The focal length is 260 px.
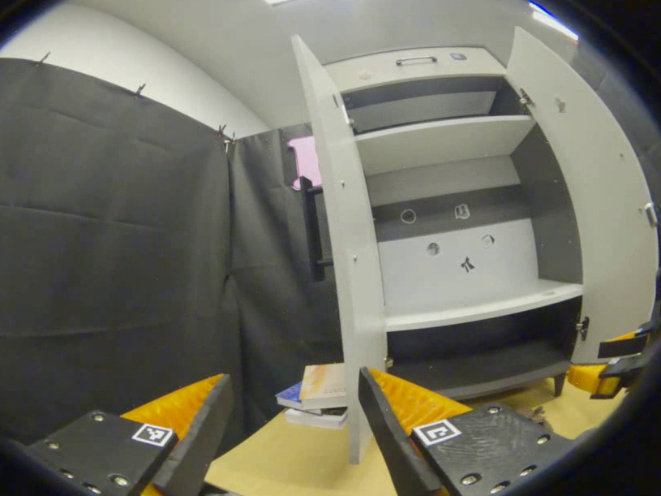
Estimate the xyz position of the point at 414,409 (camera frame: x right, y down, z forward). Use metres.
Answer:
(0.043, 0.084, 0.094)

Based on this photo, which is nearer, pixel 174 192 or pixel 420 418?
pixel 420 418

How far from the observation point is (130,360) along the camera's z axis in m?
0.59

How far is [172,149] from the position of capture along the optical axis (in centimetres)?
97.0

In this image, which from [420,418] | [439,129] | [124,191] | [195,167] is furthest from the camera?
[195,167]

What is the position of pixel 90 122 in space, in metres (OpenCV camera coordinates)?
(-0.914, -0.578, 0.564)

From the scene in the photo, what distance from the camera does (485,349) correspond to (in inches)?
23.56

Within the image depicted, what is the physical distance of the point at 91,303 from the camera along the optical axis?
20.76 inches

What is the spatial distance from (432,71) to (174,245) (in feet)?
3.62

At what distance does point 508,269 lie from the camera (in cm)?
62.5

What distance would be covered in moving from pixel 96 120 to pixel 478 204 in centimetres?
143.0

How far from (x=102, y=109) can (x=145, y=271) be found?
0.84m

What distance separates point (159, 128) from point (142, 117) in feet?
0.38

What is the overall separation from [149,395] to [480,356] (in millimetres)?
1054

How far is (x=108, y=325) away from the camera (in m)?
0.56

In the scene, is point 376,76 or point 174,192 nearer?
point 376,76

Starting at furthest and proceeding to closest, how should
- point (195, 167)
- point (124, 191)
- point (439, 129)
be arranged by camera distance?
point (195, 167), point (124, 191), point (439, 129)

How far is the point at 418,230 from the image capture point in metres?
0.74

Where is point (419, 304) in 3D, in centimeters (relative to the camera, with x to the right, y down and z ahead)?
(26.7, 18.7, 72.0)

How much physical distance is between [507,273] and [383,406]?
0.72 meters

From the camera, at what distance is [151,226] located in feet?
2.66

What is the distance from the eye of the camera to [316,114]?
11.95 inches
